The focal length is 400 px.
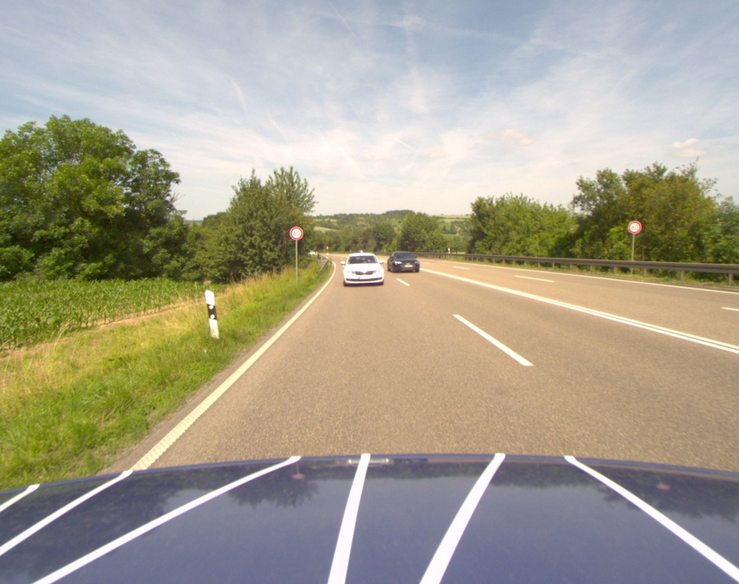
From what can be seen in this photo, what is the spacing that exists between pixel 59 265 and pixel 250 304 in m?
17.7

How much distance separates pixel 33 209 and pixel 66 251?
325 cm

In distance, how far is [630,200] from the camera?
868 inches

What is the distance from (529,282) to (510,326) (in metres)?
10.9

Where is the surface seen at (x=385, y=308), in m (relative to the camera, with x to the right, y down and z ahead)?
(0.47, 0.44, 11.51)

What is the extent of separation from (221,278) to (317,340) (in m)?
27.6

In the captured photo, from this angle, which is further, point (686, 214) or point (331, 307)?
point (686, 214)

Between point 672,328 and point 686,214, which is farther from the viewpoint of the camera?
point 686,214

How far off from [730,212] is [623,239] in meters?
6.52

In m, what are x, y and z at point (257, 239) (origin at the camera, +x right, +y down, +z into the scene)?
(-8.59, -4.08, 30.17)

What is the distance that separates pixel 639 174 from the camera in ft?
78.0

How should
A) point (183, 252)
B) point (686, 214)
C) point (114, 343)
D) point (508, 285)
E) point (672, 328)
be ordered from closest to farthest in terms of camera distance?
point (672, 328) < point (114, 343) < point (508, 285) < point (686, 214) < point (183, 252)

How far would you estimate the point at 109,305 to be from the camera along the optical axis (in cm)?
1573

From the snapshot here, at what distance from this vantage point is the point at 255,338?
7.87m

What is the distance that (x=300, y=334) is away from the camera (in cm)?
819

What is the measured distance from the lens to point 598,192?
24.5 metres

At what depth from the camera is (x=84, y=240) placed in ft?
81.8

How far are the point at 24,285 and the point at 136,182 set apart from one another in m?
14.7

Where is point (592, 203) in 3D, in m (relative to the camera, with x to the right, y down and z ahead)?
(14.67, -5.90, 25.84)

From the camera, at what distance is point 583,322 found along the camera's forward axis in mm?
8806

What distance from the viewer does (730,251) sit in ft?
52.6

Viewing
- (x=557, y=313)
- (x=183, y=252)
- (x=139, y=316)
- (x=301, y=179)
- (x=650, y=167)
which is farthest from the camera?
(x=301, y=179)

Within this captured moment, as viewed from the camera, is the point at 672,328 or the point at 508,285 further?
the point at 508,285
